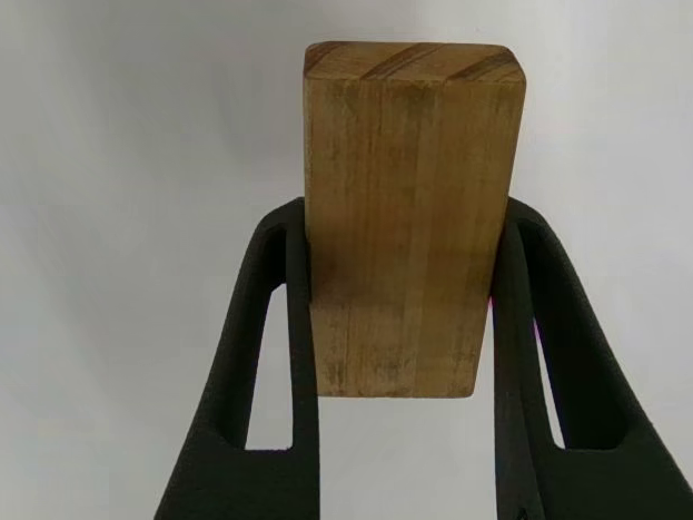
<question>Report the depth value at the spot at pixel (365, 506). I need it in centimetres.</question>
<answer>The depth of the spot at pixel (365, 506) is 28 cm.</answer>
<question>Tell me if the spot at pixel (595, 234) is farther away than the spot at pixel (675, 15).</question>
<answer>yes</answer>
<question>I want to know how far the spot at pixel (511, 101) is from the camera. I need it in centimetres.</question>
<answer>By my estimate, the spot at pixel (511, 101) is 11 cm from the camera.</answer>
<question>Which one is closer up, the spot at pixel (488, 120) or the spot at pixel (169, 21)?</question>
<answer>In the depth comparison of the spot at pixel (488, 120) and the spot at pixel (169, 21), the closer one is the spot at pixel (488, 120).</answer>
<question>How far off is the spot at pixel (16, 245) from whoever took this picture? I need it in centimetres.</question>
<answer>Relative to the camera, the spot at pixel (16, 245) sits at a depth of 21 cm.</answer>
